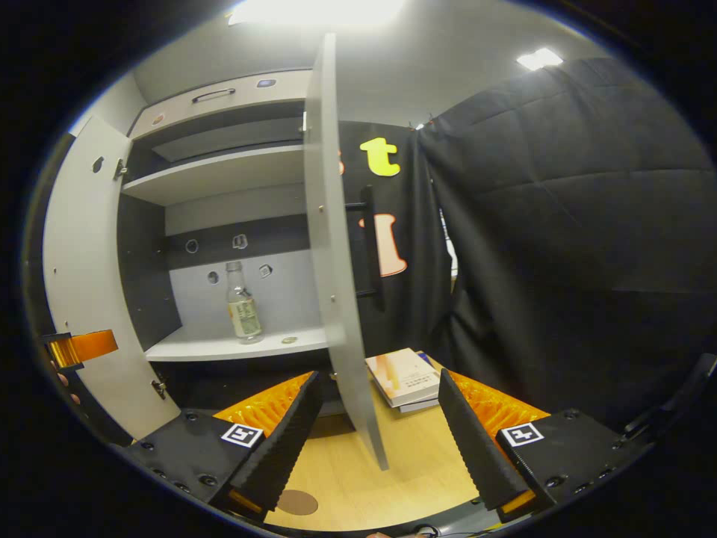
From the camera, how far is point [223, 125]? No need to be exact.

Around 17 inches

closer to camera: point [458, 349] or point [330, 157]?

Point [330, 157]

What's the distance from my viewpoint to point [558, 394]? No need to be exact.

Around 19 inches

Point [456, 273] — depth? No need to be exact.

Around 43 inches

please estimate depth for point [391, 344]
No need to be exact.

Around 41 inches

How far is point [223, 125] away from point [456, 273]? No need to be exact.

Around 45 inches

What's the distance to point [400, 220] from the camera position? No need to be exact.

Around 43 inches

